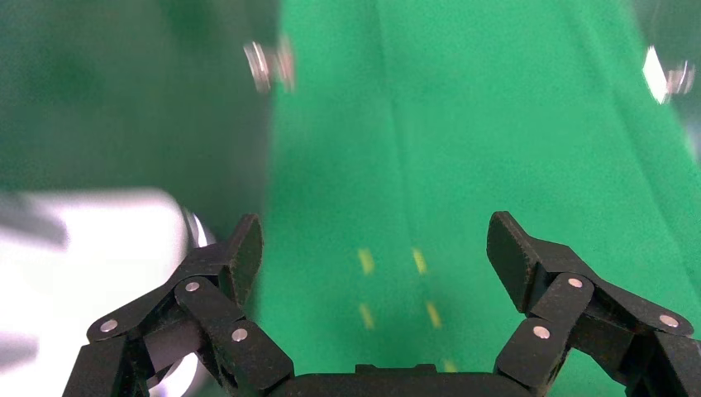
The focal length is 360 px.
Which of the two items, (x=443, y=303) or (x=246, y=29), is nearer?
(x=443, y=303)

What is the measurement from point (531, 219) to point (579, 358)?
0.15m

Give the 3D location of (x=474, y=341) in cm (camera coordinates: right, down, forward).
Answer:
(12.8, 14.7, 38.0)

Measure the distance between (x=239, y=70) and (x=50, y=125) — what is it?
0.28 metres

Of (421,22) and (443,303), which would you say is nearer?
(443,303)

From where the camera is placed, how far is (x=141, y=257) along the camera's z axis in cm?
42.4

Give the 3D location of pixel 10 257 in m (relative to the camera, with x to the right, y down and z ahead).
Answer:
(-0.417, 0.067, 0.435)

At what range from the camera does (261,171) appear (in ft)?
1.50

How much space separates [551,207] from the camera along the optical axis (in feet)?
1.41

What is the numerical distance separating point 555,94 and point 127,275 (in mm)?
594

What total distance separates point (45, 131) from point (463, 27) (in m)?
0.62

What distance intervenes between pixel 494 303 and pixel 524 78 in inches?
12.46

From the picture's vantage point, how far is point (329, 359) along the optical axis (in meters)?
0.38

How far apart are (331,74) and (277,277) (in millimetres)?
285

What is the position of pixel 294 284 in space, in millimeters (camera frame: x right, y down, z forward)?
(-65, 92, 406)

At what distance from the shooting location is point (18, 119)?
0.51 meters

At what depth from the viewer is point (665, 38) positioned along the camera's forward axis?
0.51 m

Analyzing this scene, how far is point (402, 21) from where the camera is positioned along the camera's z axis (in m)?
0.54

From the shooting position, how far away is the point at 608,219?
42.2cm

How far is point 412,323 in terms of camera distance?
38.7cm
